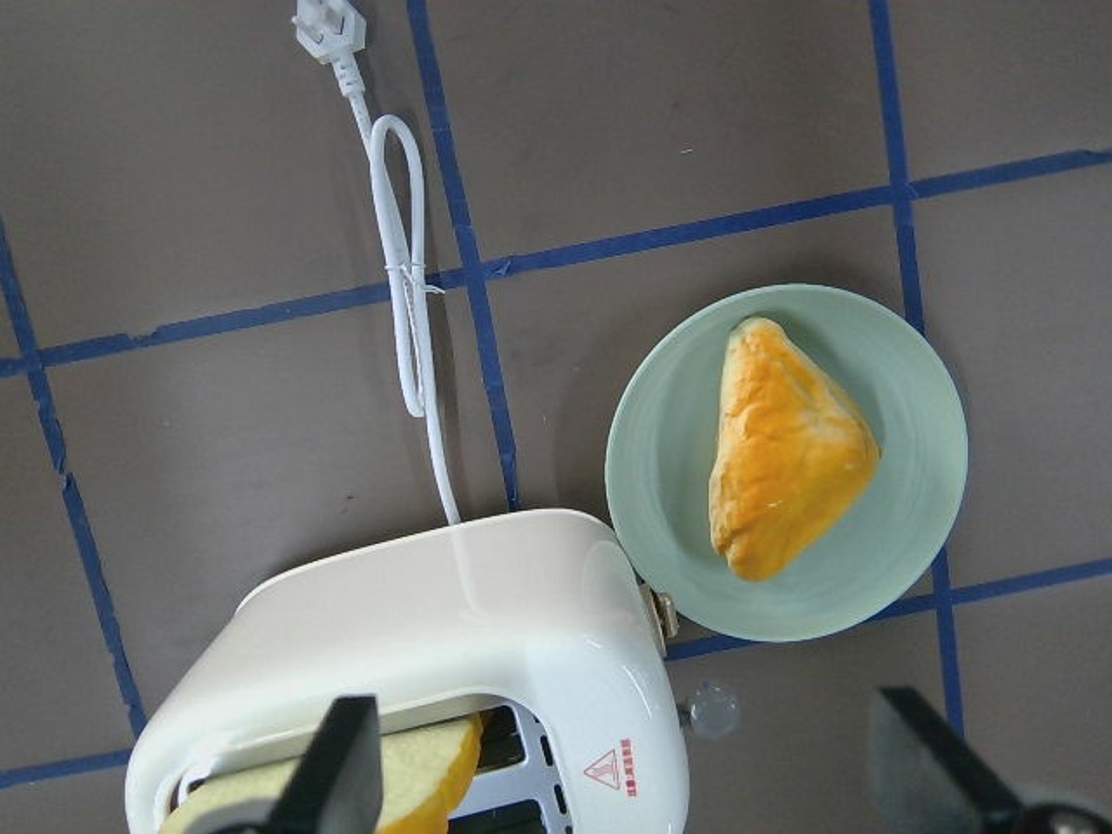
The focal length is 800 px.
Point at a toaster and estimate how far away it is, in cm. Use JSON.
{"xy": [515, 617], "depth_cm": 32.3}
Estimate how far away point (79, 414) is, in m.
0.45
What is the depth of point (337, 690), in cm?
31.0
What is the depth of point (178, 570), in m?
0.46
